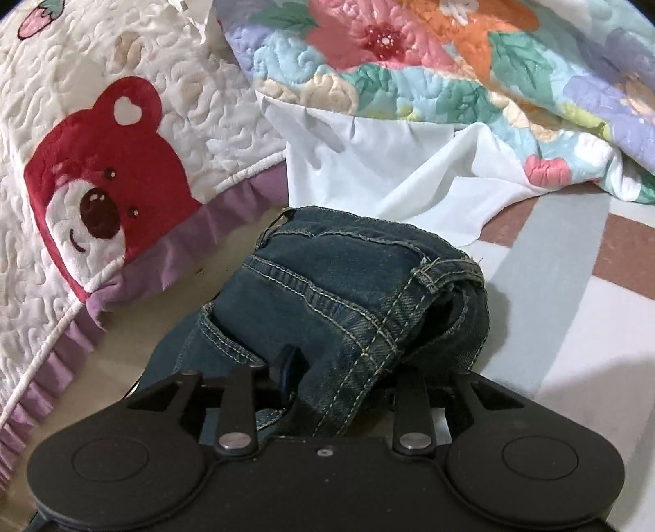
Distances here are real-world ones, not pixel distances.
distance point <240, 424> and point <409, 298>
Around 0.062 m.
is point <542, 351> further away than 0.2 m from cam
No.
I want to know how far point <98, 193> is from the camera.
Around 0.215 m.
So how far is point <98, 193> from point <180, 109>?
Around 0.120 m.
Work out how far point <95, 393> is from the camera's viewpoint.
Around 0.287 m.
How far is point <130, 106> from me, looking through this camera?
Around 0.223 m.
